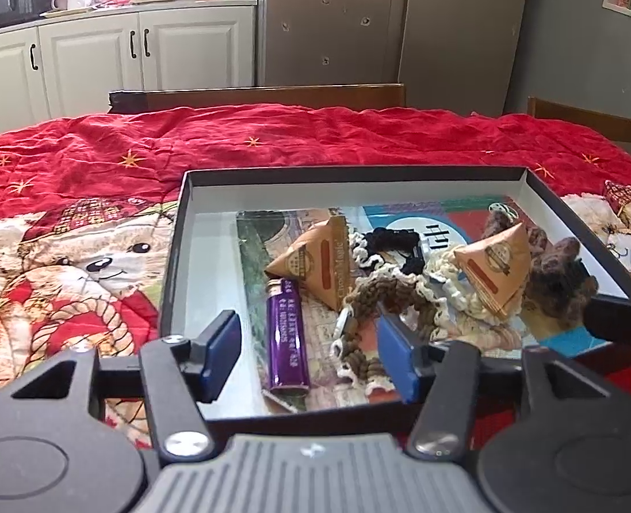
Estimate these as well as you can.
Q: The spot at pixel (4, 276) further away than the spot at pixel (299, 75)? Answer yes or no.
A: No
Q: The spot at pixel (81, 411) further away than the spot at pixel (285, 83)? Answer yes or no.
A: No
Q: The spot at pixel (78, 326) further away than the spot at pixel (57, 45)? Answer yes or no.
A: No
Q: How far off is the spot at pixel (172, 449) from whoever took this picture?
A: Approx. 60 mm
